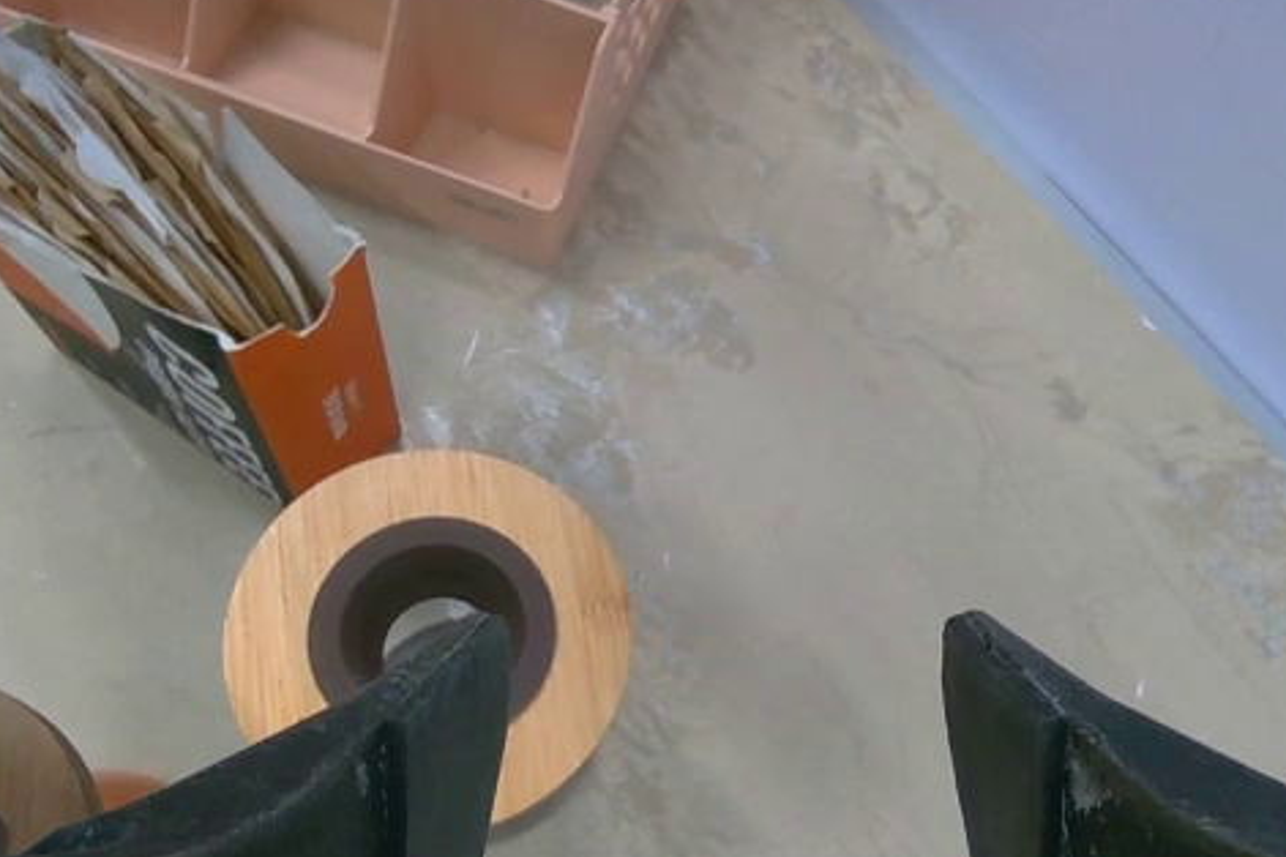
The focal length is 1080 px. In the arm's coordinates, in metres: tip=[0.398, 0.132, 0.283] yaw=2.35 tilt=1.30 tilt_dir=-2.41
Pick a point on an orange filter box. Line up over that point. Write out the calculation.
Orange filter box: pixel (288, 408)
Where the gripper would land: (603, 842)
Error right in the picture ~ -0.112 m
Error up in the picture ~ 0.124 m
Picture right, in the arm's axes = (cos(yaw), sin(yaw)) = (cos(2.35), sin(2.35)) = (-0.703, 0.711)
Picture up, in the arm's axes = (-sin(yaw), cos(yaw)) = (-0.711, -0.703)
Move = error right * picture right + error up * picture up = -0.112 * (-0.703, 0.711) + 0.124 * (-0.711, -0.703) = (-0.009, -0.167) m
New position = tip + move = (0.398, 0.132) + (-0.009, -0.167) = (0.389, -0.035) m
Distance to move = sqrt((-0.009)**2 + (-0.167)**2) = 0.167 m
Lined up before moving (within 0.02 m)? 0.167 >= 0.02, so no
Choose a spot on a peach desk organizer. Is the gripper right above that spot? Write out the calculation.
Peach desk organizer: pixel (438, 88)
Where the gripper would land: (603, 842)
Error right in the picture ~ -0.091 m
Error up in the picture ~ 0.322 m
Picture right, in the arm's axes = (cos(yaw), sin(yaw)) = (cos(2.35), sin(2.35)) = (-0.703, 0.711)
Picture up, in the arm's axes = (-sin(yaw), cos(yaw)) = (-0.711, -0.703)
Move = error right * picture right + error up * picture up = -0.091 * (-0.703, 0.711) + 0.322 * (-0.711, -0.703) = (-0.165, -0.291) m
New position = tip + move = (0.398, 0.132) + (-0.165, -0.291) = (0.233, -0.159) m
Distance to move = sqrt((-0.165)**2 + (-0.291)**2) = 0.335 m
Lined up (within 0.02 m)? 0.335 >= 0.02, so no
